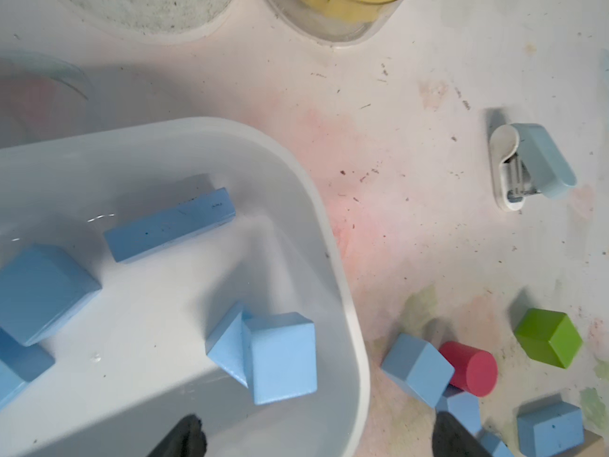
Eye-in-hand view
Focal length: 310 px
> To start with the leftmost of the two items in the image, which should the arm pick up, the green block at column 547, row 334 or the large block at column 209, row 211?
the large block
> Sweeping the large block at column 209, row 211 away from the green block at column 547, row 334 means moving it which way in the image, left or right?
left
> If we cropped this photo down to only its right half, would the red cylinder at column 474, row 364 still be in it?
yes
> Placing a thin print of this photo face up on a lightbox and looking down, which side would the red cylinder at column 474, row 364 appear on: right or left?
right
